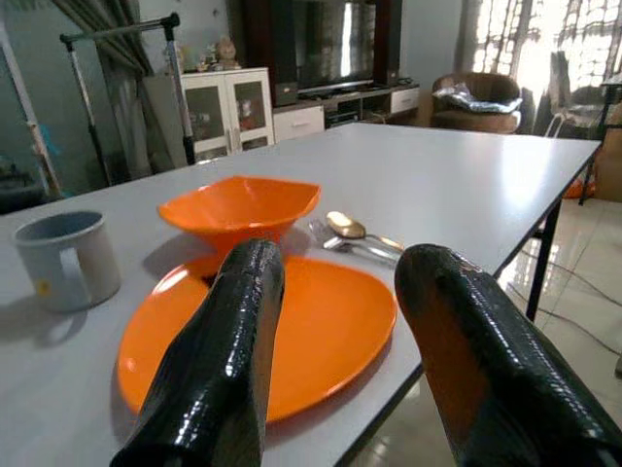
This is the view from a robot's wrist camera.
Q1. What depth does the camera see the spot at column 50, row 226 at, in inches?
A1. 15.9 in

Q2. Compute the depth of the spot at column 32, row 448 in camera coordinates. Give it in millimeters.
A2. 245 mm

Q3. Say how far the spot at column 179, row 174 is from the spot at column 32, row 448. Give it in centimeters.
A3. 66.1 cm

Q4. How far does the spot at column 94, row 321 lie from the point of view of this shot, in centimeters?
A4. 36.4 cm

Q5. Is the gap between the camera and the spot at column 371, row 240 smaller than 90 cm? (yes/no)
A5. Yes

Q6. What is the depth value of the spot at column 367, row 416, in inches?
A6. 9.9 in

